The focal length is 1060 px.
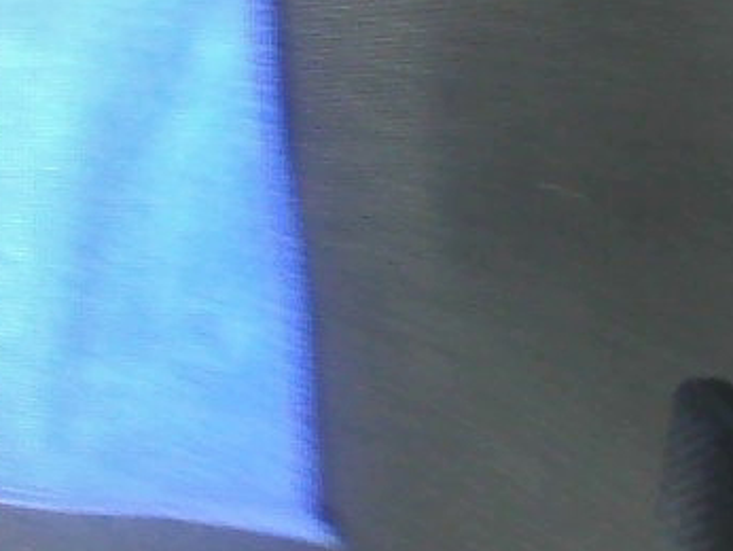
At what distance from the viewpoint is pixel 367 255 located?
0.181 metres

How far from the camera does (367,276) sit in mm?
183

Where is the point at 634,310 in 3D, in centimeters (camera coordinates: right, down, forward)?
(4.1, 0.5, 16.8)

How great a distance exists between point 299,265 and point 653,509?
0.231ft

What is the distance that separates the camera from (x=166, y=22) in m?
0.188

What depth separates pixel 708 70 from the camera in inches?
6.13

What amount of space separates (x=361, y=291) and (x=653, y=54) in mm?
62

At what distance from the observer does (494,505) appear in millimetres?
185

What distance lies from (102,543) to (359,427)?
0.225ft

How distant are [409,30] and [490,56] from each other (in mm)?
14

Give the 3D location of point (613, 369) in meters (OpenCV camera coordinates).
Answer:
(0.039, 0.015, 0.171)

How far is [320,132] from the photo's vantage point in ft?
0.588

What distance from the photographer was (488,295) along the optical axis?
0.175 metres

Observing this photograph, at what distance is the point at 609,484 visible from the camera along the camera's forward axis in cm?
17.6

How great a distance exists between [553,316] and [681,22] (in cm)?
4.9

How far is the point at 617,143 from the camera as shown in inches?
6.39

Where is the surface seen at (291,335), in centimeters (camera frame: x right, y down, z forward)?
(-1.4, 1.1, 19.4)
